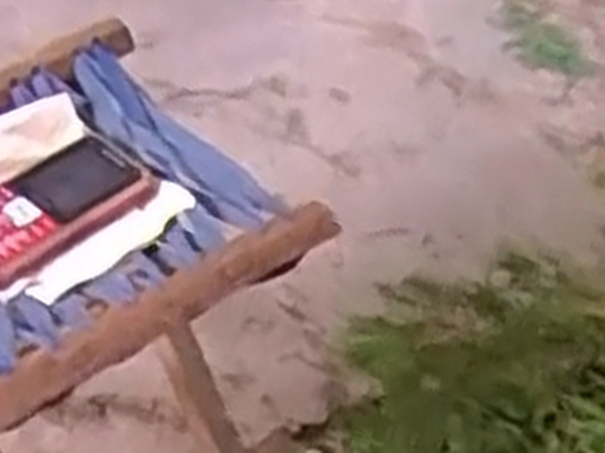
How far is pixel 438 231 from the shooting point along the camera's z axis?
1.112 m

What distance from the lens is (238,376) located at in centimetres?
96.2

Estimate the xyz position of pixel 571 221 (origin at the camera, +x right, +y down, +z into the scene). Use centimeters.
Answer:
(21.0, -0.4, 107.2)

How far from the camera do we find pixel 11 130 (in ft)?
2.575

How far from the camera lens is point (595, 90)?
1.265 metres

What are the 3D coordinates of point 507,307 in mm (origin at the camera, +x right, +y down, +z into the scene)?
(146, 57, 975)

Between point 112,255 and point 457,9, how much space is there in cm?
64.6

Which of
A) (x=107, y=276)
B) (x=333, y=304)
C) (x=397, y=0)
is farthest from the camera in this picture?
(x=397, y=0)

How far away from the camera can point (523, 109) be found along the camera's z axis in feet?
4.050

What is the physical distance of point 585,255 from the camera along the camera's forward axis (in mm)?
1053

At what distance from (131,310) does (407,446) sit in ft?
0.915

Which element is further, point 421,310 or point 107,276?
point 421,310

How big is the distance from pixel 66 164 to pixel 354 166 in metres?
0.406

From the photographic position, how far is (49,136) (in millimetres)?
787

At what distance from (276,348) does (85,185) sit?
0.271m

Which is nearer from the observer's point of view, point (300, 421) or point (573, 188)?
point (300, 421)

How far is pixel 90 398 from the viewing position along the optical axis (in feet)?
3.068

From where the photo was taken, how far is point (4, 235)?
2.384 ft

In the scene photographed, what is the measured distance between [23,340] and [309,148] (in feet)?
1.653

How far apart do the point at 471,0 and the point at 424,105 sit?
15.8cm

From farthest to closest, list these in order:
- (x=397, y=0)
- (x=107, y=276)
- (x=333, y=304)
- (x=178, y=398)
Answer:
1. (x=397, y=0)
2. (x=333, y=304)
3. (x=178, y=398)
4. (x=107, y=276)

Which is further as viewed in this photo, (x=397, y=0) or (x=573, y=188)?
(x=397, y=0)

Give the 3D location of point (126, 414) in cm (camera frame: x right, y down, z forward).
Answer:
(-12.2, 13.0, 93.1)
